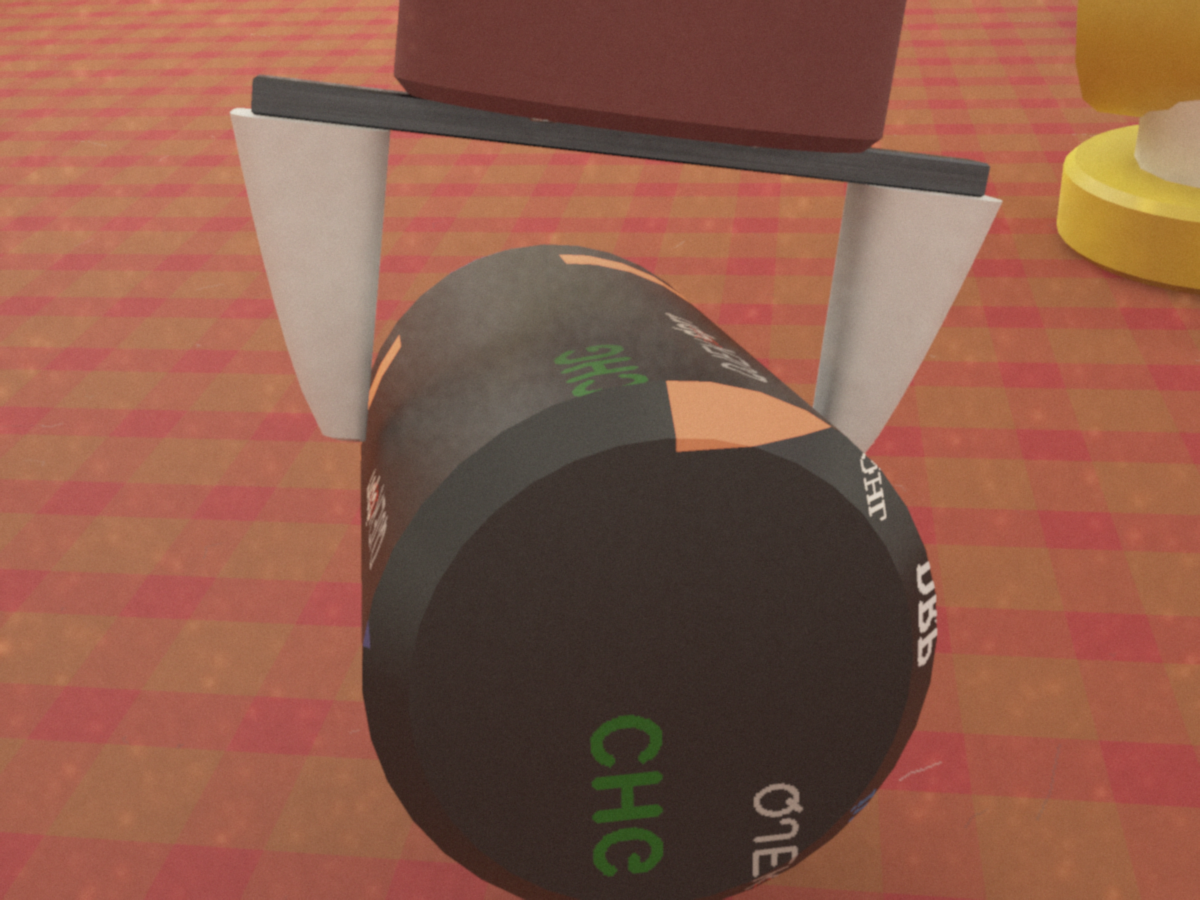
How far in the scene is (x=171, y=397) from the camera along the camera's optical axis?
20.13 inches

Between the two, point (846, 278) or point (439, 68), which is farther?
point (846, 278)

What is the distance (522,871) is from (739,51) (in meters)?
0.12

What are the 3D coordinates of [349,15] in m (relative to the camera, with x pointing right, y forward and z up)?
(-0.204, 1.122, 0.353)

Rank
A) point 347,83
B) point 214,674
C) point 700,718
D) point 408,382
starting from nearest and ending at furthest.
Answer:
point 700,718 < point 408,382 < point 214,674 < point 347,83

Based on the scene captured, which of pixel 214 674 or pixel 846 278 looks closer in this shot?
pixel 846 278

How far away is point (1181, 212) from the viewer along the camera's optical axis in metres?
0.54

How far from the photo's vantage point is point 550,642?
182mm

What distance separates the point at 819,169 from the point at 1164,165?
38.9cm

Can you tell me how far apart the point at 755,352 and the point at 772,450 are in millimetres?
347

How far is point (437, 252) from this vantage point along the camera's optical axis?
0.63 meters

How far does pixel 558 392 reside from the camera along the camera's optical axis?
0.18 m

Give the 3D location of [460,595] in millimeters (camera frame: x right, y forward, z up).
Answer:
(-18, 177, -19)

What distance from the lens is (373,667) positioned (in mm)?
183

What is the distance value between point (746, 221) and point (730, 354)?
453 mm

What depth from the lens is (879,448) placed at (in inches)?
17.84

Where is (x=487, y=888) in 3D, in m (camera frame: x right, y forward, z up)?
(-0.024, 0.294, -0.093)

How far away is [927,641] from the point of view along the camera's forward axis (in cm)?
19.5

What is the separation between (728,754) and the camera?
191 millimetres

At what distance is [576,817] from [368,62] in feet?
2.83

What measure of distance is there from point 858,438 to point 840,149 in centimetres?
6.1

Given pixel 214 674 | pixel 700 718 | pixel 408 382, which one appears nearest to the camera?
pixel 700 718

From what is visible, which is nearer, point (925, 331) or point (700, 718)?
point (700, 718)
